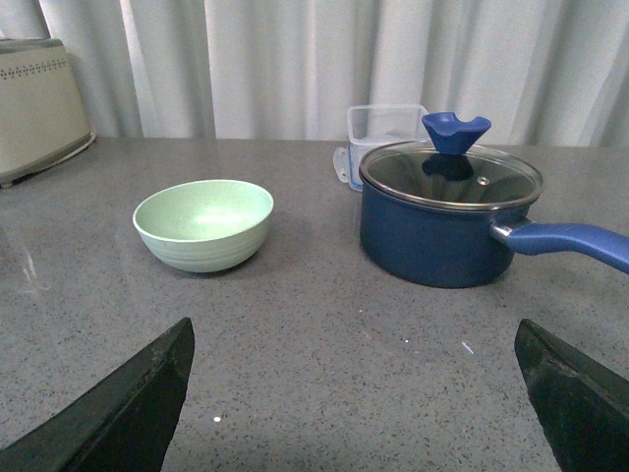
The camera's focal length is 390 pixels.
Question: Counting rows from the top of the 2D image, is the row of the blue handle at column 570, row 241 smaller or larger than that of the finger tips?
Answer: The row number is smaller for the blue handle at column 570, row 241.

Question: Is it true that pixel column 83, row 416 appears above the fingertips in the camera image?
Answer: No.

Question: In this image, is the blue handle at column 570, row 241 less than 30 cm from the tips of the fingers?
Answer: yes

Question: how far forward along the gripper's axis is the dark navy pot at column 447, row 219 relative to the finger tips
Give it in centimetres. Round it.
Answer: 21 cm along the approach axis.

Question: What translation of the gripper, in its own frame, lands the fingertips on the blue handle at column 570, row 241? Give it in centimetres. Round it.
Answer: The hand-frame displacement from the fingertips to the blue handle at column 570, row 241 is 17 cm to the right, 7 cm down and 16 cm forward.

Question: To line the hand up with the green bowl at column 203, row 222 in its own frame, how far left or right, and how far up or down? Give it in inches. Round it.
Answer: The alignment correction needed for the green bowl at column 203, row 222 in the gripper frame is 5 in to the left and 5 in down.

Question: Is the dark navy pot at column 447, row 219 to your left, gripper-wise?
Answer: no

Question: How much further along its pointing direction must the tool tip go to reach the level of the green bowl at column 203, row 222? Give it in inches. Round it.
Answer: Looks like 12 in.

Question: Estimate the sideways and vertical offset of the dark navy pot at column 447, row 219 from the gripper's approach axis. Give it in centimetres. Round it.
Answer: Move 10 cm to the right and 8 cm down.

